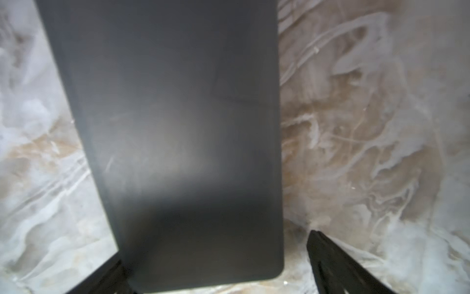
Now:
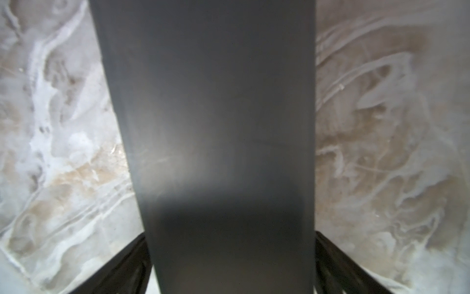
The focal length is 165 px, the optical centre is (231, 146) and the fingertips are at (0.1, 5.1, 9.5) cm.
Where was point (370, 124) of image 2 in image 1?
[346, 91]
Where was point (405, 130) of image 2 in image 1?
[380, 97]
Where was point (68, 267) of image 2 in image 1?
[34, 248]
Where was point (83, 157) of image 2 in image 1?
[40, 127]
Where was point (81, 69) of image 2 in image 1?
[28, 26]
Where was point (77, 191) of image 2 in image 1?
[36, 165]
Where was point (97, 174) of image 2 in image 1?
[57, 147]
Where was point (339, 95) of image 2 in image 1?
[314, 59]
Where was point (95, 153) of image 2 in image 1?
[53, 123]
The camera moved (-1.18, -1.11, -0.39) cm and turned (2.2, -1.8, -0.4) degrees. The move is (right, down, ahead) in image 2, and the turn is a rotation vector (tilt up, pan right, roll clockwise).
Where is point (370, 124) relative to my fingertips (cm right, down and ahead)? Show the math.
Match in image 1: (346, 91)
Lens distortion: small
With the camera's turn undone = (346, 91) rotated by (-2.2, 1.8, 0.4) degrees = (353, 98)
Shift in y = 98 − 124 = -26 px
Pixels from centre = 98 − 146 = -48 px
Depth = (focal length × move down − pixels from centre × move ahead) / shift = (165 × (-1.11) − (-48) × (-0.39)) / (-26) = (-183.15 − 18.72) / (-26) = -201.87 / (-26) = 7.8 cm
Right of the camera = (x − centre x) × depth / focal length = (370 − 231) × 7.8 / 165 = 6.6 cm
Down from the camera = (y − centre y) × depth / focal length = (124 − 146) × 7.8 / 165 = -1.0 cm
From the fingertips = (right, down, depth) − fingertips = (6.6, -1.0, 7.8) − (0.1, 5.1, 9.5) = (6.5, -6.1, -1.7) cm
Between the fingers? no
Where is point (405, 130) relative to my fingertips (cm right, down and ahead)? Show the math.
Match in image 1: (380, 97)
Lens distortion: small, but non-square pixels can throw off triangulation
Depth by eye ≈ 8.4 cm
Right of the camera = (x − centre x) × depth / focal length = (405 − 231) × 8.4 / 165 = 8.9 cm
Down from the camera = (y − centre y) × depth / focal length = (130 − 146) × 8.4 / 165 = -0.8 cm
From the fingertips = (right, down, depth) − fingertips = (8.9, -0.8, 8.4) − (0.1, 5.1, 9.5) = (8.8, -5.9, -1.1) cm
Between the fingers? no
